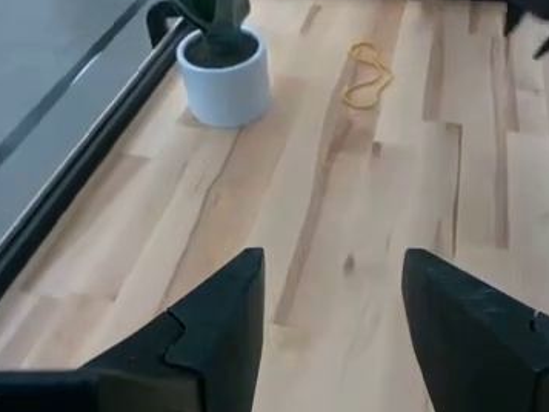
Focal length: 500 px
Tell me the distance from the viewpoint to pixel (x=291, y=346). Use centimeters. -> 34.4 centimeters
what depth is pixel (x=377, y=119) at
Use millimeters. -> 455 millimeters
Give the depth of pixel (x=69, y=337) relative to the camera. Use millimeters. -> 365 millimeters
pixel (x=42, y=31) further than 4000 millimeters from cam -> no
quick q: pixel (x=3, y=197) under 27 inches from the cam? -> no
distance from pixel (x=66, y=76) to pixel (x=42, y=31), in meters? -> 0.400 meters
